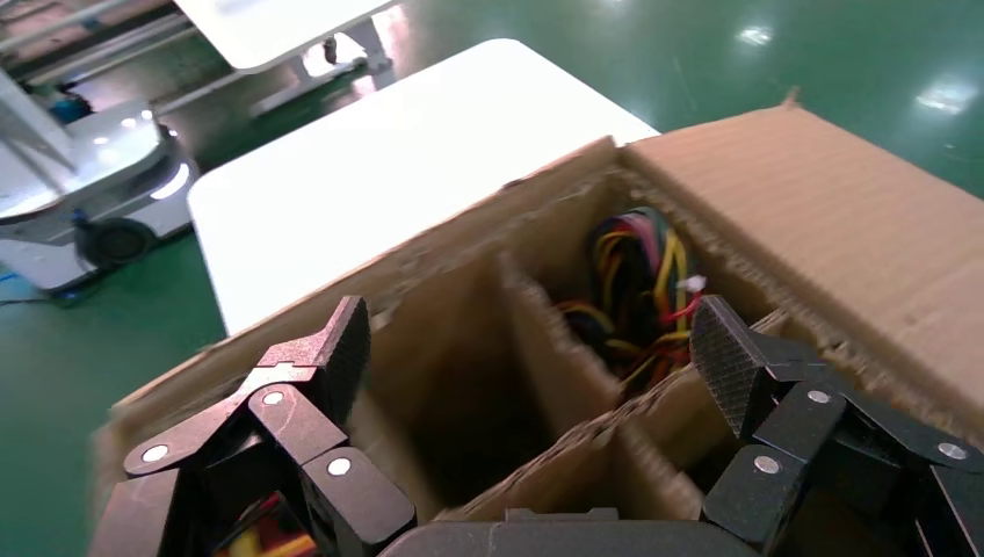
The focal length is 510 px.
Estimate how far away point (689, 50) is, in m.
1.810
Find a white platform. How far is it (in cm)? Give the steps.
Location: (298, 217)
Edges: (205, 260), (580, 82)
Apparent size = √((580 − 205)² + (260 − 82)²) = 415 px
True size ≈ 59.7 cm
Distance from the camera = focal length × true size ÷ apparent size = 510 × 59.7 ÷ 415 = 73.4 cm
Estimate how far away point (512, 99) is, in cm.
77.4
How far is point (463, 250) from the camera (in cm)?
24.0
